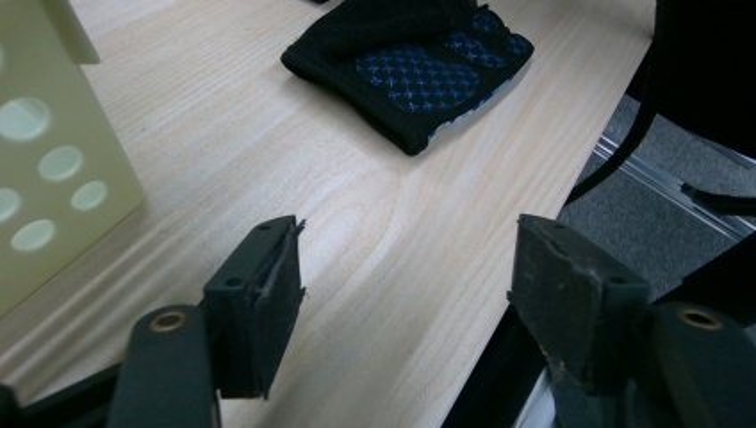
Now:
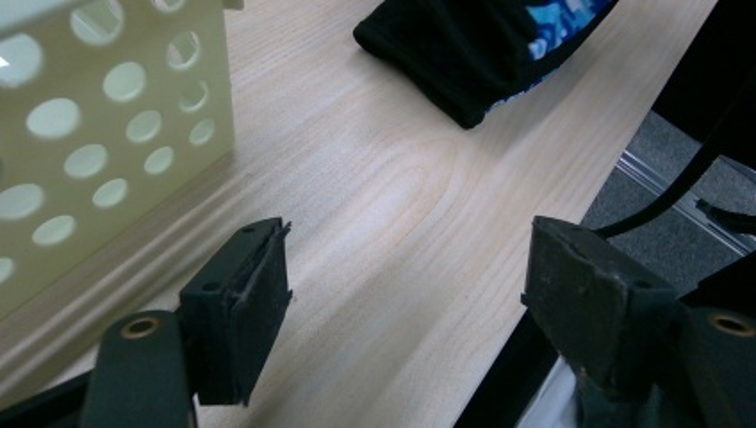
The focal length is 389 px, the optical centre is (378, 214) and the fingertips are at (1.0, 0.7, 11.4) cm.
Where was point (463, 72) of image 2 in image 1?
[402, 95]
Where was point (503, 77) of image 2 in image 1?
[448, 97]
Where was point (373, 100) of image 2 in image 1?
[307, 132]
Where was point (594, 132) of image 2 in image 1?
[553, 146]
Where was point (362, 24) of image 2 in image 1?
[290, 49]
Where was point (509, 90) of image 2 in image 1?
[455, 109]
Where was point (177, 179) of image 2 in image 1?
[72, 247]
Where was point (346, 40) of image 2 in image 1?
[278, 66]
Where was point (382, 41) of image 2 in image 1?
[313, 68]
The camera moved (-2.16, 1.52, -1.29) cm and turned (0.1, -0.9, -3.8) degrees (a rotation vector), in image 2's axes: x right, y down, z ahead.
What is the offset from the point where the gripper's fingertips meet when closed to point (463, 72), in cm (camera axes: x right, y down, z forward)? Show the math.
Same point in image 1: (402, 95)
Lens distortion: small
Corrected for the turn = (402, 95) rotated by (-0.1, 0.9, 3.8) degrees = (416, 98)
Shift in x = 416 - 463 = -47 px
Pixels from centre = 416 - 378 = 38 px
Depth = (focal length · move right - pixels from centre · move ahead) / shift = (389 · (-2.16) - 38 · (-1.29)) / (-47) = (-840.24 - (-49.02)) / (-47) = -791.22 / (-47) = 16.8 cm
Right of the camera = (x - centre x) · depth / focal length = (463 - 378) · 16.8 / 389 = 3.7 cm
Down from the camera = (y - centre y) · depth / focal length = (72 - 214) · 16.8 / 389 = -6.1 cm
Offset = (right, down, depth) - fingertips = (3.7, -6.1, 16.8) - (1.0, 0.7, 11.4) = (2.7, -6.8, 5.4) cm
Between the fingers? no
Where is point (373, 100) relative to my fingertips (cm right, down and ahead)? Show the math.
Same point in image 1: (307, 132)
Lens distortion: small
Corrected for the turn = (307, 132) rotated by (-0.1, 0.9, 3.8) degrees = (319, 129)
Shift in x = 319 - 373 = -54 px
Pixels from centre = 319 - 378 = -59 px
Depth = (focal length · move right - pixels from centre · move ahead) / shift = (389 · (-2.16) - (-59) · (-1.29)) / (-54) = (-840.24 - 76.11) / (-54) = -916.35 / (-54) = 17.0 cm
Right of the camera = (x - centre x) · depth / focal length = (373 - 378) · 17.0 / 389 = -0.2 cm
Down from the camera = (y - centre y) · depth / focal length = (100 - 214) · 17.0 / 389 = -5.0 cm
Offset = (right, down, depth) - fingertips = (-0.2, -5.0, 17.0) - (1.0, 0.7, 11.4) = (-1.2, -5.7, 5.6) cm
Between the fingers? no
